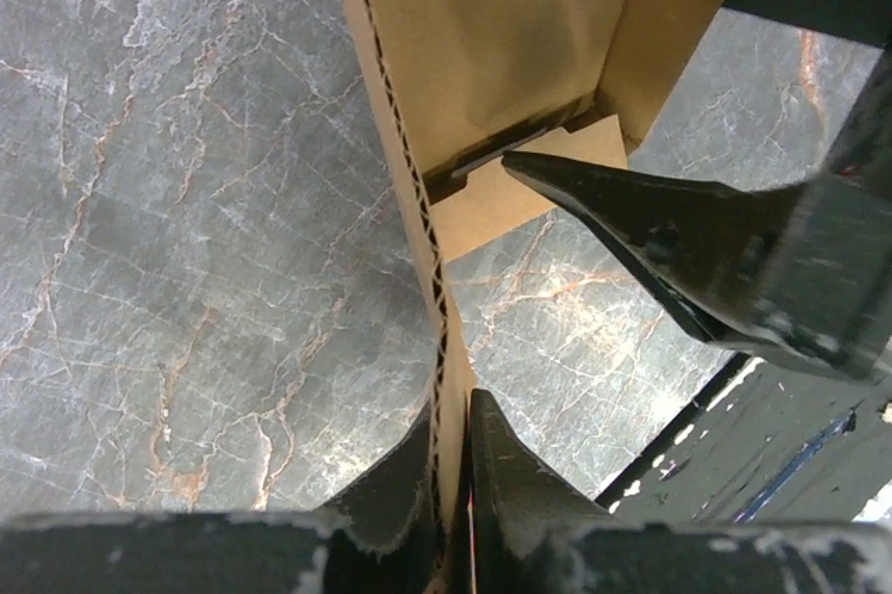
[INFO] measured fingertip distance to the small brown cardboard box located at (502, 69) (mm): 97
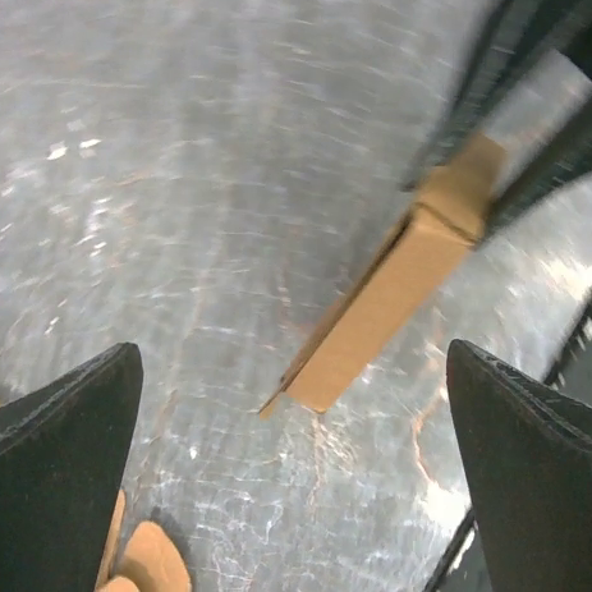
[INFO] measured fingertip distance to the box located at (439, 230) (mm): 72
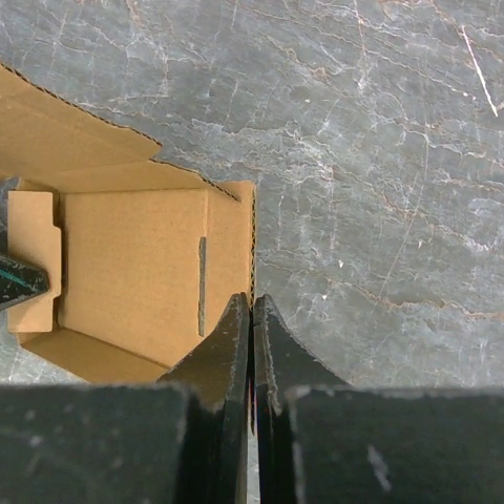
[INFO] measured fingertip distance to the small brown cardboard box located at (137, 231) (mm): 81
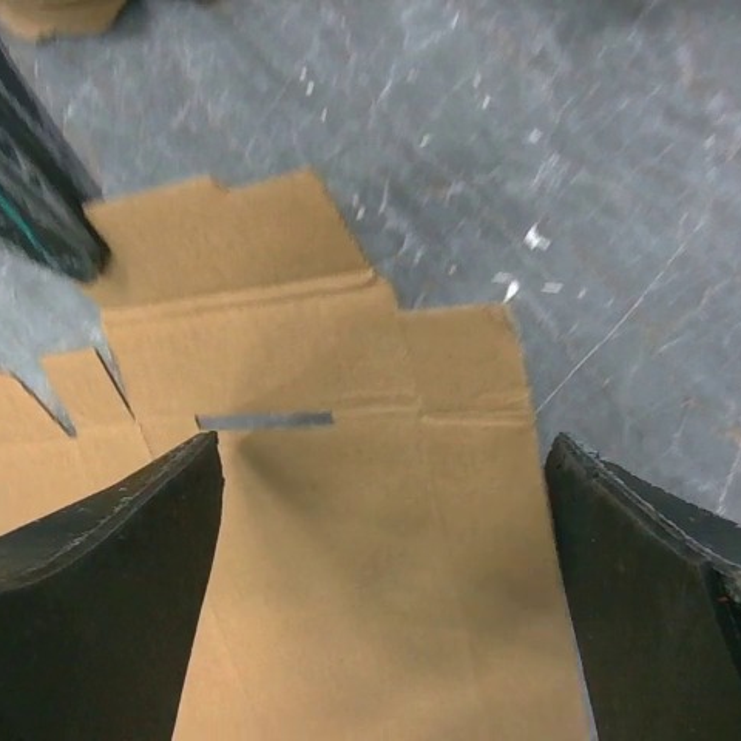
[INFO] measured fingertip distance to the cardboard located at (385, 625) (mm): 41
